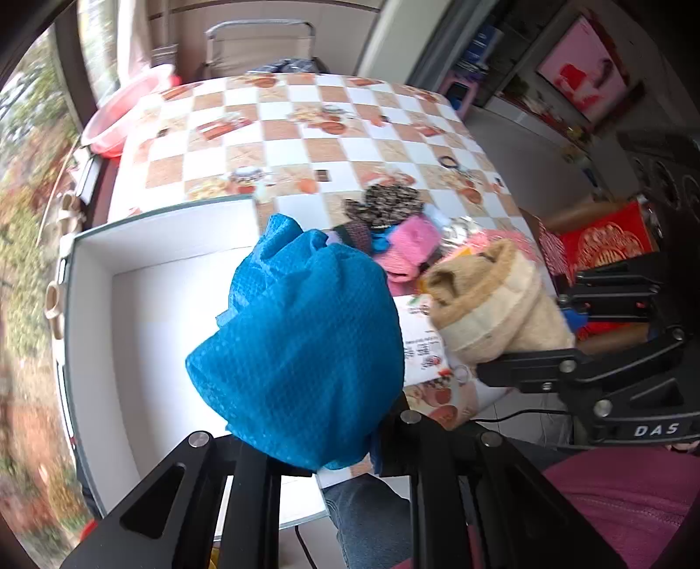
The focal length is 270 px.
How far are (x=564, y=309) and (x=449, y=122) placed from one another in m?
0.658

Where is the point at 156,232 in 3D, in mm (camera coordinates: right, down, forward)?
(-191, -68, 220)

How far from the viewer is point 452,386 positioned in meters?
0.320

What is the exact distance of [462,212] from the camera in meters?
0.435

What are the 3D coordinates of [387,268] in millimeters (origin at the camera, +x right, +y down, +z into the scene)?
(51, -35, 308)

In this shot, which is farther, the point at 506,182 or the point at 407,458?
the point at 506,182

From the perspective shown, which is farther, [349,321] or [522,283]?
[522,283]

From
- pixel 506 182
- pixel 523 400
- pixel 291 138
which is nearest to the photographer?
pixel 291 138

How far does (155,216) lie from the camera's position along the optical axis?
0.655 ft

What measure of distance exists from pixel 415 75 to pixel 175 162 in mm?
1530

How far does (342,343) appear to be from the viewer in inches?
2.48

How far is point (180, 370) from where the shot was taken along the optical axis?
245mm

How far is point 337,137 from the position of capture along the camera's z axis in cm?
41.4

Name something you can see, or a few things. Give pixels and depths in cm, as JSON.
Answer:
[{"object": "blue cloth", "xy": [302, 345], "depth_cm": 5.9}, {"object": "white box", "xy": [144, 333], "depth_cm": 24.4}]

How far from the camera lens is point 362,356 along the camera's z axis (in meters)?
0.065

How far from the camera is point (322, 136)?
0.406 m

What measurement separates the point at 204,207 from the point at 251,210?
0.048 meters

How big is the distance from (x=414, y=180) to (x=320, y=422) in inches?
18.00
